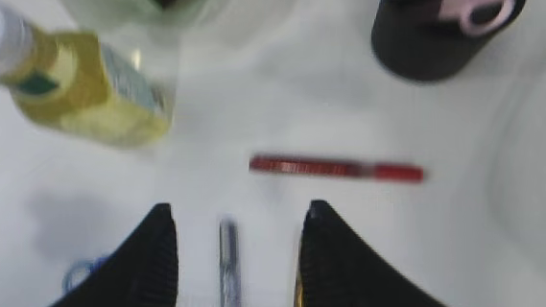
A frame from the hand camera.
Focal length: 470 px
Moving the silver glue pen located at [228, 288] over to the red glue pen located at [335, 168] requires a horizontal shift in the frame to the right.
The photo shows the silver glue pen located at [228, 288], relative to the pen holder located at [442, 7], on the left.
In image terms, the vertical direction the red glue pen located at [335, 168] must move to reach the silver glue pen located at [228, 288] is down.
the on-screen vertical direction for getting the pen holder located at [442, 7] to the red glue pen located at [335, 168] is down
